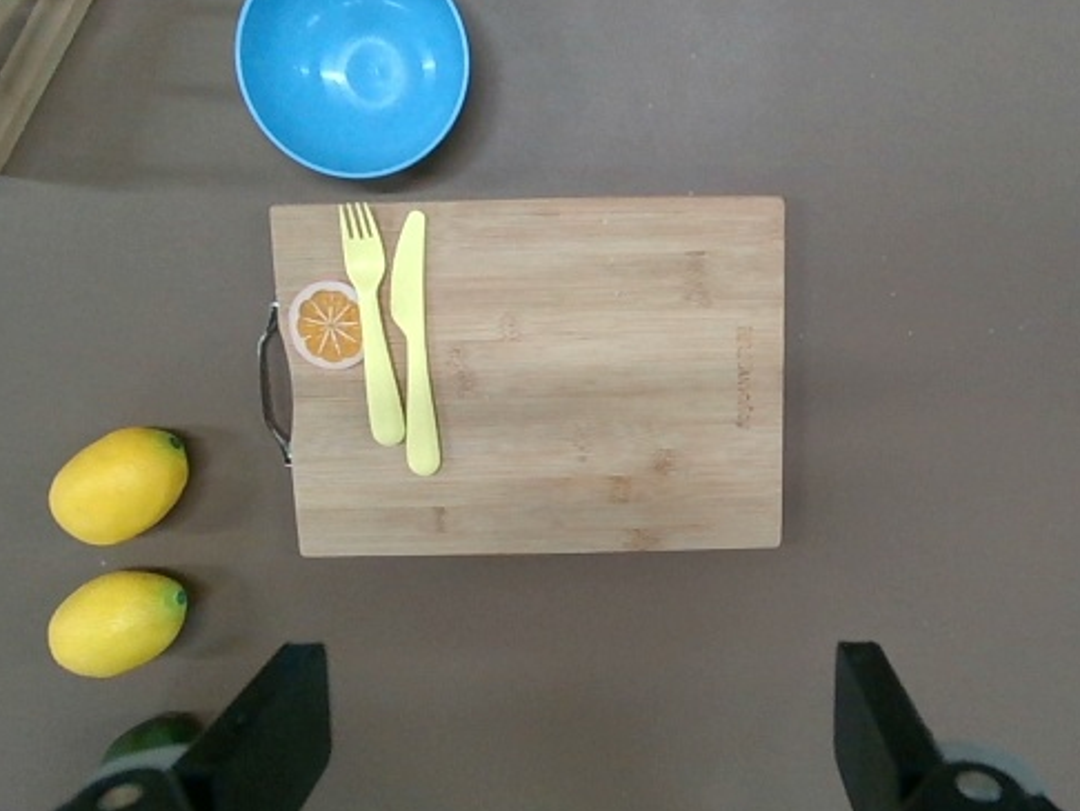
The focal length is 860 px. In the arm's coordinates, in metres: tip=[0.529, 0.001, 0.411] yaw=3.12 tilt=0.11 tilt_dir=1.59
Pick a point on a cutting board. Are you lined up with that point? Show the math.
Cutting board: at (610, 327)
Going straight down, the gripper lands at: (619, 312)
Error right in the picture ≈ -0.007 m
Error up in the picture ≈ -0.009 m
Picture right, in the arm's axes = (cos(yaw), sin(yaw)) = (cos(3.12), sin(3.12)) = (-1.000, 0.022)
Picture up, in the arm's axes = (-sin(yaw), cos(yaw)) = (-0.022, -1.000)
Move = error right · picture right + error up · picture up = -0.007 · (-1.000, 0.022) + (-0.009) · (-0.022, -1.000) = (0.007, 0.009) m
Target = tip + move = (0.529, 0.001) + (0.007, 0.009) = (0.536, 0.010) m
Length of the move = √(0.007² + 0.009²) = 0.011 m
Lined up (within 0.02 m)? 0.011 < 0.02, so yes
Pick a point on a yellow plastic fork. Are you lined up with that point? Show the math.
Yellow plastic fork: at (361, 243)
Going straight down, the gripper lands at: (619, 312)
Error right in the picture ≈ -0.162 m
Error up in the picture ≈ 0.049 m
Picture right, in the arm's axes = (cos(yaw), sin(yaw)) = (cos(3.12), sin(3.12)) = (-1.000, 0.022)
Picture up, in the arm's axes = (-sin(yaw), cos(yaw)) = (-0.022, -1.000)
Move = error right · picture right + error up · picture up = -0.162 · (-1.000, 0.022) + 0.049 · (-0.022, -1.000) = (0.161, -0.053) m
Target = tip + move = (0.529, 0.001) + (0.161, -0.053) = (0.690, -0.052) m
Length of the move = √(0.161² + (-0.053)²) = 0.169 m
Lined up (within 0.02 m)? 0.169 ≥ 0.02, so no
